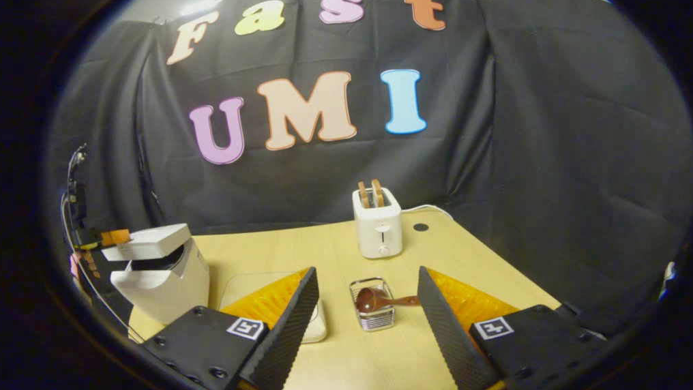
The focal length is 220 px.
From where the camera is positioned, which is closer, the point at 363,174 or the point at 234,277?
the point at 234,277

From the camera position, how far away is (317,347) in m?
0.345

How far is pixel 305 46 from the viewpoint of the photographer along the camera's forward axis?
0.703 metres

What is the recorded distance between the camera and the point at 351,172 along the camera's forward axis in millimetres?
894

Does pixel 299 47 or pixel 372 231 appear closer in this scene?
pixel 372 231

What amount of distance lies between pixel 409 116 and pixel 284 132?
0.512 metres

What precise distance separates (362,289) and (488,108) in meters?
0.985

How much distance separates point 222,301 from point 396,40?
4.137 ft

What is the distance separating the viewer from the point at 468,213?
0.934 m

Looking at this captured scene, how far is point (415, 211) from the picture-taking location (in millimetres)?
871

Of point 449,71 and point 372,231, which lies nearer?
point 372,231

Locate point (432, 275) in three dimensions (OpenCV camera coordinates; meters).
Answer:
(0.054, 0.060, 0.127)

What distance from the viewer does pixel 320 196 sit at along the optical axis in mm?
920

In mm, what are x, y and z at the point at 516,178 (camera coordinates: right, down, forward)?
(745, -74, 757)

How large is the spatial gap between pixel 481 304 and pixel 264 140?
0.890 m

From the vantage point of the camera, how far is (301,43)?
696mm

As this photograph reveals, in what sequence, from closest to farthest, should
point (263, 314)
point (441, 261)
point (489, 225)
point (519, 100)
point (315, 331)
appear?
point (263, 314) < point (315, 331) < point (441, 261) < point (519, 100) < point (489, 225)

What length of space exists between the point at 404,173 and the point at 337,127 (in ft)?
1.128

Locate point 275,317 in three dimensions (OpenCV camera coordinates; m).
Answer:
(-0.036, 0.067, 0.087)

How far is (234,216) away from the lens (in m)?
0.904

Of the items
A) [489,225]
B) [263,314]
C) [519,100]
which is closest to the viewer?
[263,314]

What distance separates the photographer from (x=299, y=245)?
0.734 meters

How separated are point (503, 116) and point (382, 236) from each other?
0.832 m
